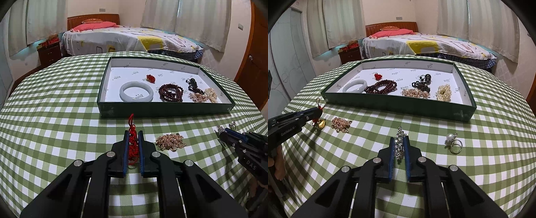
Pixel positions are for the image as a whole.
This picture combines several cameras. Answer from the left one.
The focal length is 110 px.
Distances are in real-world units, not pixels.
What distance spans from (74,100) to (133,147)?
161 mm

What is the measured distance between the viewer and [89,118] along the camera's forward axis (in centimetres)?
16.8

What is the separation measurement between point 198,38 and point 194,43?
0.108 meters

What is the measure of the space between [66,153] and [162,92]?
205 millimetres

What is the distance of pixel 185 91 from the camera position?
0.250 m

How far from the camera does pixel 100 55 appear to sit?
380mm

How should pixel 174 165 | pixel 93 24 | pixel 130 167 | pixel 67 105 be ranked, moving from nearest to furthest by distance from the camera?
pixel 174 165
pixel 130 167
pixel 67 105
pixel 93 24

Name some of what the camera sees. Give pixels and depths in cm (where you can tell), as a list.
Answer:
- white jade bangle (136, 92)
- wooden door (259, 57)
- dark green tray (161, 109): 16.7 cm
- bed (134, 40): 48.9 cm
- small red charm (150, 78): 25.7 cm
- red knotted cord charm (133, 145)

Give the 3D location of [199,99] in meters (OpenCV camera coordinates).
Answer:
(0.157, -0.022, 0.221)

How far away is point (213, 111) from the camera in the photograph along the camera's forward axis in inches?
7.49

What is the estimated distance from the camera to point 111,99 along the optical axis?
203 mm

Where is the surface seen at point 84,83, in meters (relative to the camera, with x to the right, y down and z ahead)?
(-0.124, -0.063, 0.239)

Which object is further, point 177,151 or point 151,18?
point 151,18

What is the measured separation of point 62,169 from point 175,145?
16.4 centimetres

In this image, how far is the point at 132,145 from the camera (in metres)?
0.116

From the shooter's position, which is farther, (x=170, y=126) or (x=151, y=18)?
(x=151, y=18)

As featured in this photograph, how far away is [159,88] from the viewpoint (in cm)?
23.3

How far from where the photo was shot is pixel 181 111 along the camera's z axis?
17.8 cm
